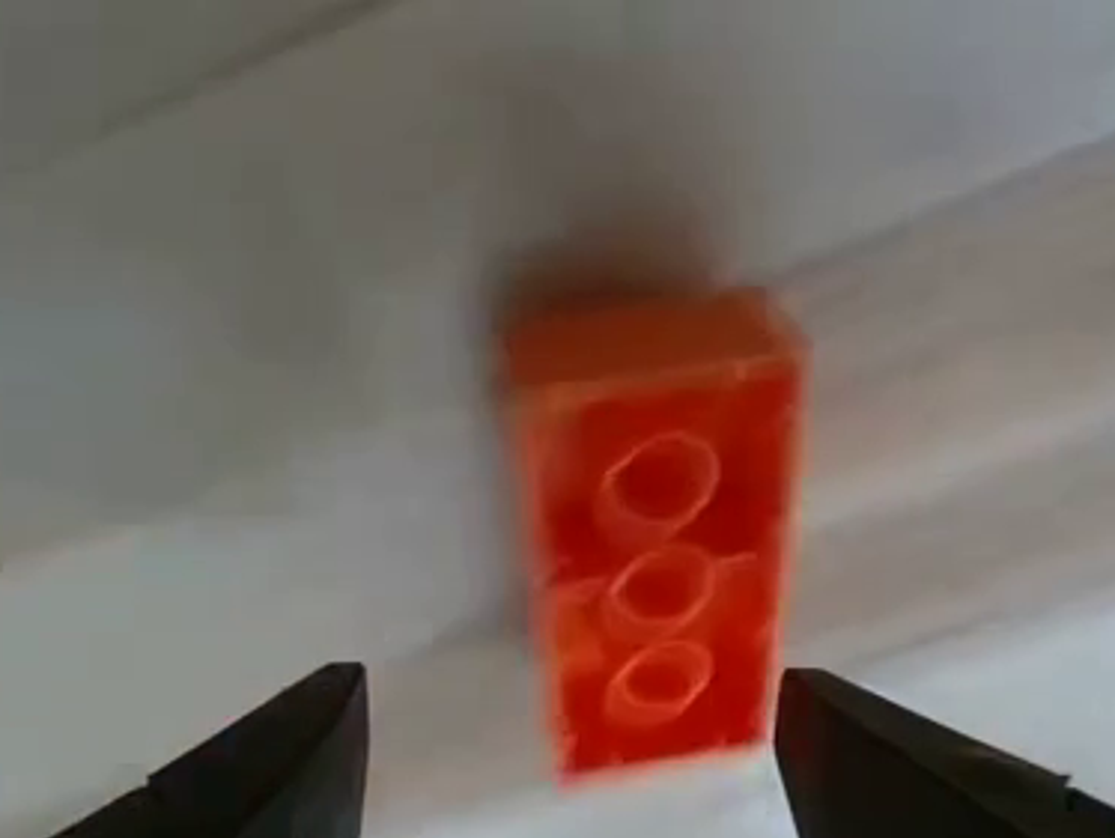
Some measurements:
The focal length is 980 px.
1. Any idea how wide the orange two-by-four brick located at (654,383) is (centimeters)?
3.1 centimeters
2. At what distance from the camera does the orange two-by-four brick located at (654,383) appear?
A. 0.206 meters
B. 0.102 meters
B.
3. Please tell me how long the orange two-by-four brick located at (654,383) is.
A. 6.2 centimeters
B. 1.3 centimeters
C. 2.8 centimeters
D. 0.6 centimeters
A.
